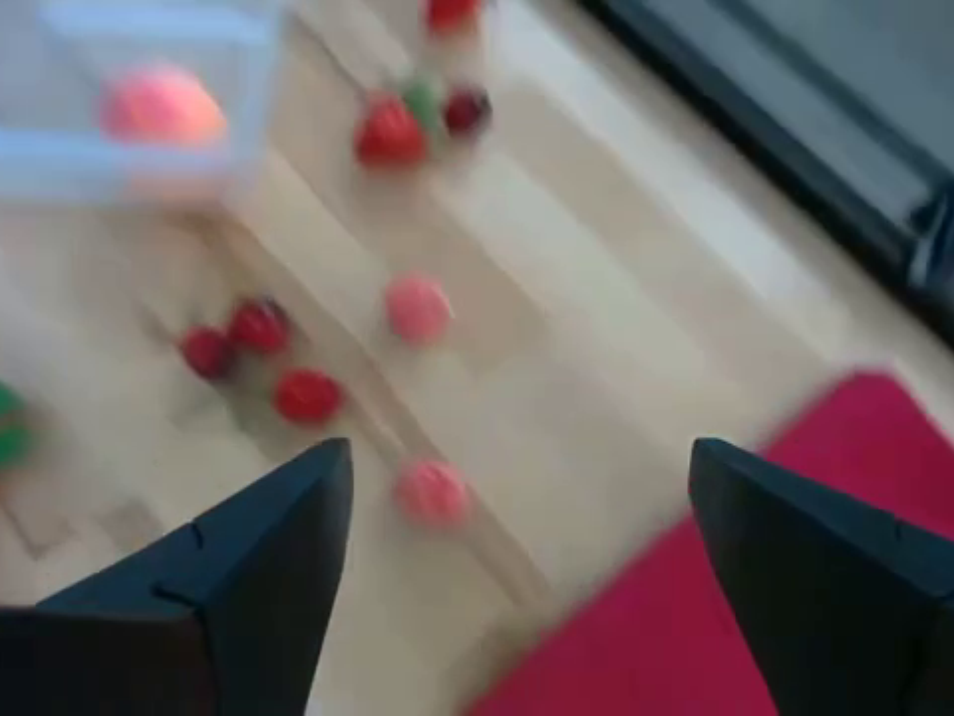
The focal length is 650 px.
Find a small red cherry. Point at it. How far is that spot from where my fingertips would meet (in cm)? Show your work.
Where the fingertips would meet: at (541, 469), depth ≈ 10.9 cm
Small red cherry: at (307, 394), depth ≈ 25.2 cm
Ahead = object depth - fingertip depth = 25.2 - 10.9 = 14.3 cm
Right of the fingertips ≈ -7.8 cm
Down from the fingertips ≈ -0.5 cm
Distance = √(ahead² + right² + down²) = √(14.3² + (-7.8)² + (-0.5)²) = 16.3 cm
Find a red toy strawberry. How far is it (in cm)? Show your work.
Pixel: (390, 142)
Edge pixels: (390, 94), (390, 166)
Size in the image = 166 - 94 = 72 px
Actual size ≈ 3.1 cm
Depth = focal length × actual size / size in the image = 650 × 3.1 / 72 = 28.0 cm
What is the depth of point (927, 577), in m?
0.06
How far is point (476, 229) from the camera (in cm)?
30.3
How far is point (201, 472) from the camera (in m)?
0.26
